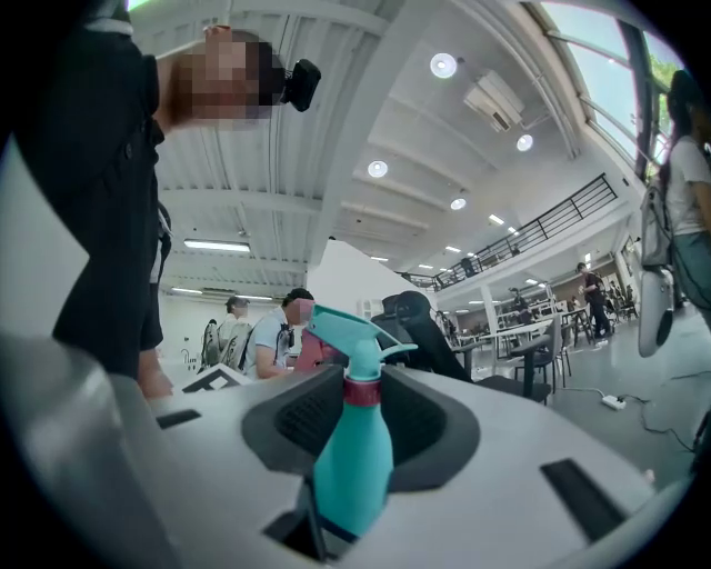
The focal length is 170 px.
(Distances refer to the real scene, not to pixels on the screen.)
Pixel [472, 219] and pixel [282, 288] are 7.38 m apart.
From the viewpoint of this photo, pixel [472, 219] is 5.71 m away.
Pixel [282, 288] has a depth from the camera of 4.87 m.
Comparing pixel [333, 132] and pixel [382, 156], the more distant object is pixel [382, 156].
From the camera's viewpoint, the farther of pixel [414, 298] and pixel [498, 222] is pixel [498, 222].
